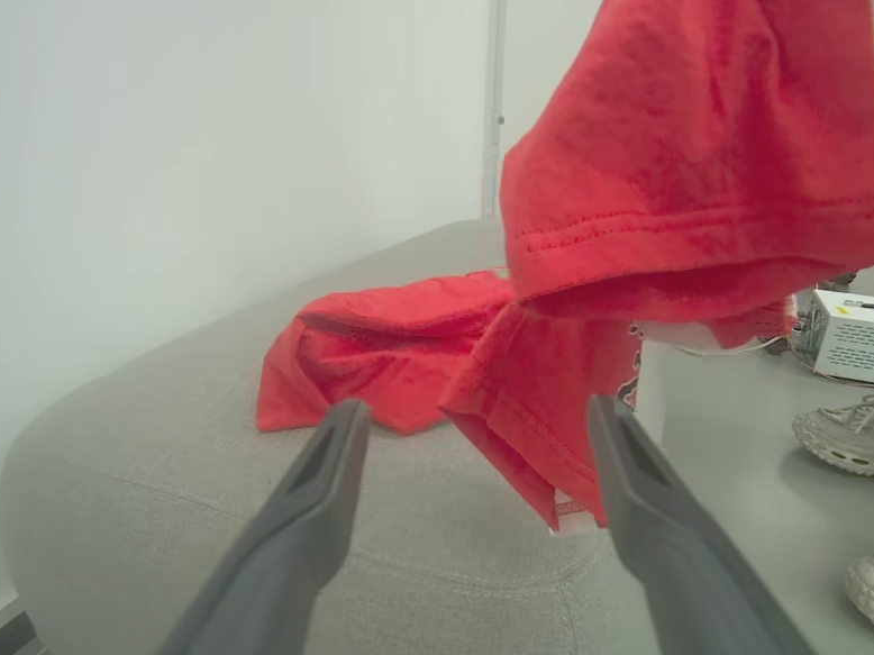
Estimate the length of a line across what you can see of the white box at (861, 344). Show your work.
Actual span ≈ 19.4 cm
Edges: (855, 379), (870, 297)
Span in pixels = √((870 − 855)² + (379 − 297)²) = 83 px
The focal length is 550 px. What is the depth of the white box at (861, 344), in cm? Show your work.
Depth = focal length × actual span ÷ span in pixels = 550 × 19.4 ÷ 83 = 128.6 cm
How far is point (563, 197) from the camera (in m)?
0.158
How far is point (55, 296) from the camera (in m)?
0.615
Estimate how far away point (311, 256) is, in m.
1.048
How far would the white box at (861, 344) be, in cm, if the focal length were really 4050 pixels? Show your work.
Depth = focal length × actual span ÷ span in pixels = 4050 × 19.4 ÷ 83 = 946.6 cm
